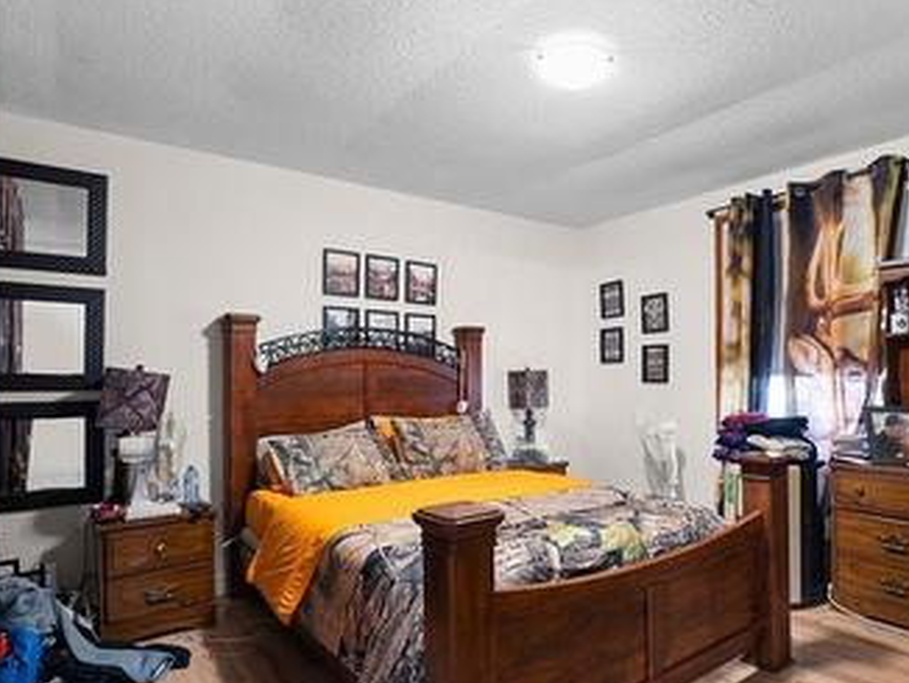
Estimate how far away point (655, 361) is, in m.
4.500
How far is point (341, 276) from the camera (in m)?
3.814
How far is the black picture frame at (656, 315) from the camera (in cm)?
448.4
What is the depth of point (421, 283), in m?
4.164
